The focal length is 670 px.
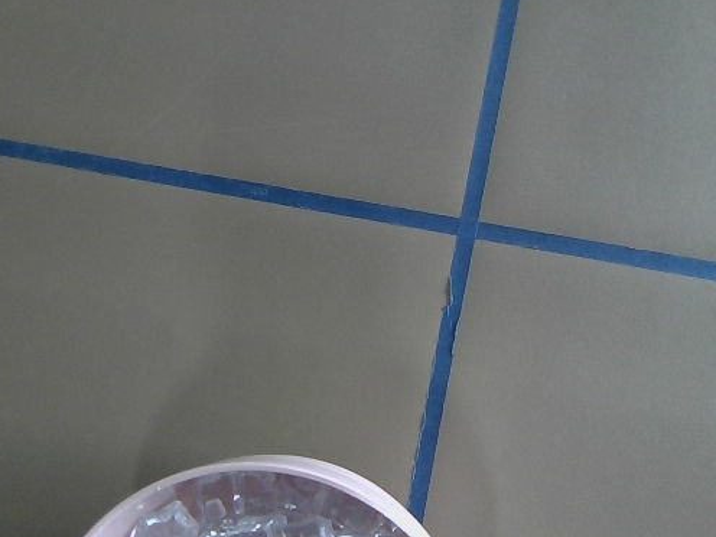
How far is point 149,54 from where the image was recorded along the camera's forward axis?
15.52 inches

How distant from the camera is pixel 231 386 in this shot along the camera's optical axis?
0.39m

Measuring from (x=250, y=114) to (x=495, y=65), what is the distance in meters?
0.14

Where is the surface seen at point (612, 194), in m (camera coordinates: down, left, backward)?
(-0.041, -0.141, -0.363)

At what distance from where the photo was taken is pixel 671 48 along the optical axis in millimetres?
357

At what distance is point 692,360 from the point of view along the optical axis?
0.36 metres

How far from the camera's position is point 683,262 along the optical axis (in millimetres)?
360

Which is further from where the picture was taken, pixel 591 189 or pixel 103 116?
pixel 103 116

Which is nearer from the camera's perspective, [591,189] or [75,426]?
[591,189]

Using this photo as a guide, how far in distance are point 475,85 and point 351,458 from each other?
8.77 inches

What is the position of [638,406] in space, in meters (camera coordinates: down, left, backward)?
(0.076, -0.154, -0.364)

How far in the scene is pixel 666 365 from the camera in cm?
36.2

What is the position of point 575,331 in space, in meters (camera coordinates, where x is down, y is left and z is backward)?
(0.035, -0.121, -0.368)

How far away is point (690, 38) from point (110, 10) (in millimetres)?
333

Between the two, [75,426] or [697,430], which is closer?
[697,430]

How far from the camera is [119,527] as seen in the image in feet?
1.05

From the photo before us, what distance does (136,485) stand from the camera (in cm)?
40.1

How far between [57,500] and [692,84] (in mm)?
436

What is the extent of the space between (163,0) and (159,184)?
108 millimetres

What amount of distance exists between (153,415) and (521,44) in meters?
0.30

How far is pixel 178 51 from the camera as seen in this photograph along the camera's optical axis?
0.39 meters
